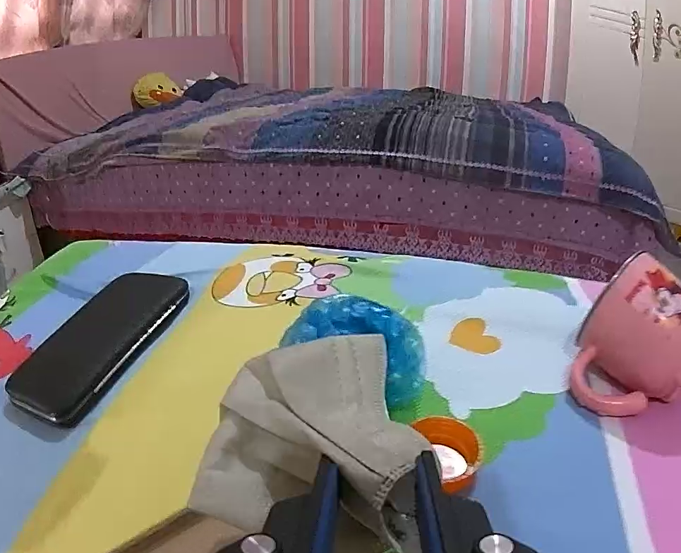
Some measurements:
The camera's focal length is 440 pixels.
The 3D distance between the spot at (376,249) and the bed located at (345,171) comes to 20.5 cm.
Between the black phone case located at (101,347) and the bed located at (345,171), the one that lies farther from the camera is the bed.
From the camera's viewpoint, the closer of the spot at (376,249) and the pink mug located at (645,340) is the pink mug located at (645,340).
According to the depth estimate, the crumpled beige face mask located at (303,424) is 12.8 cm from the camera.
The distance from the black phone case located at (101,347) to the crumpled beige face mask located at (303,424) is 19.9 cm.
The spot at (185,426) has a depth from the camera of 21.6 cm.
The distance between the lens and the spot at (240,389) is 14.6 cm.
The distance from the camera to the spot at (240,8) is 274.2 cm.
